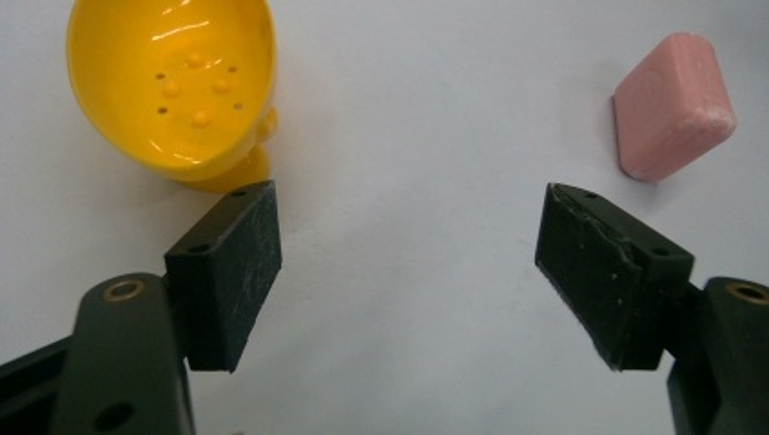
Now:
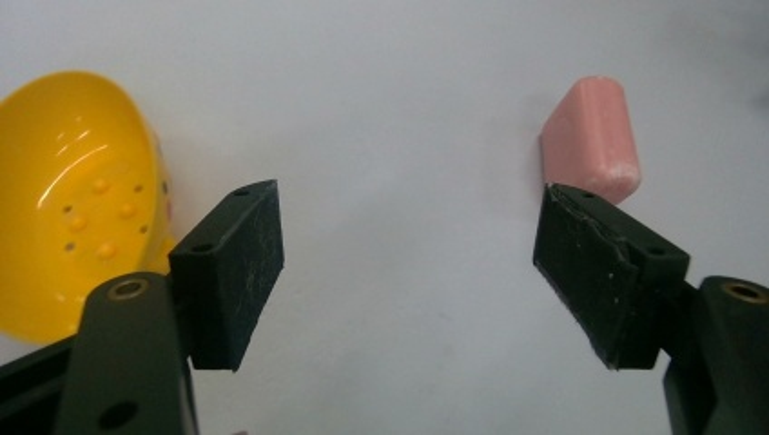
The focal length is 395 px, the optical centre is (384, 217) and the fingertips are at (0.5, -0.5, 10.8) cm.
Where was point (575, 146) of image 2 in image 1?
[665, 94]
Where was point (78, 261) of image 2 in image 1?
[172, 125]
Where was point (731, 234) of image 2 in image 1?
out of view
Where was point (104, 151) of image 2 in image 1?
[203, 28]
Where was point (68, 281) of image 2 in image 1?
[161, 140]
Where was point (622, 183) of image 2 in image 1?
[719, 127]
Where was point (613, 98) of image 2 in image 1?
[705, 53]
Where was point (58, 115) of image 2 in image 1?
out of view
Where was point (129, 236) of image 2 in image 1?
[223, 110]
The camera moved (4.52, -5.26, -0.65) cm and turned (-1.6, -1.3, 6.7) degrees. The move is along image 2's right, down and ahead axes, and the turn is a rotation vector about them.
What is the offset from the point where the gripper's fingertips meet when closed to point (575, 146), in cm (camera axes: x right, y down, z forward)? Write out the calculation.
Match in image 1: (665, 94)
Lens distortion: small
Corrected for the turn = (665, 94) rotated by (1.6, 1.3, -6.7) degrees = (664, 46)
Shift in y = 46 - 146 = -100 px
Pixels from centre = 46 - 217 = -171 px
Depth = (focal length · move down - pixels from centre · move ahead) / shift = (395 · (-5.26) - (-171) · (-0.65)) / (-100) = (-2077.7 - 111.15) / (-100) = -2188.85 / (-100) = 21.9 cm
Right of the camera = (x - centre x) · depth / focal length = (575 - 384) · 21.9 / 395 = 10.6 cm
Down from the camera = (y - centre y) · depth / focal length = (146 - 217) · 21.9 / 395 = -3.9 cm
Offset = (right, down, depth) - fingertips = (10.6, -3.9, 21.9) - (0.5, -0.5, 10.8) = (10.1, -3.4, 11.1) cm
If I closed now, would that point be between the fingertips? no
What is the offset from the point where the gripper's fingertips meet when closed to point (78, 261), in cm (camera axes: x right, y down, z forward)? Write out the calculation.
Match in image 1: (172, 125)
Lens distortion: small
Corrected for the turn = (172, 125) rotated by (1.6, 1.3, -6.7) degrees = (172, 139)
Shift in y = 139 - 261 = -122 px
Pixels from centre = 139 - 217 = -78 px
Depth = (focal length · move down - pixels from centre · move ahead) / shift = (395 · (-5.26) - (-78) · (-0.65)) / (-122) = (-2077.7 - 50.7) / (-122) = -2128.4 / (-122) = 17.4 cm
Right of the camera ≈ -13.6 cm
Down from the camera ≈ 2.0 cm
Offset = (right, down, depth) - fingertips = (-13.6, 2.0, 17.4) - (0.5, -0.5, 10.8) = (-14.1, 2.5, 6.6) cm
If I closed now, would that point be between the fingertips? no
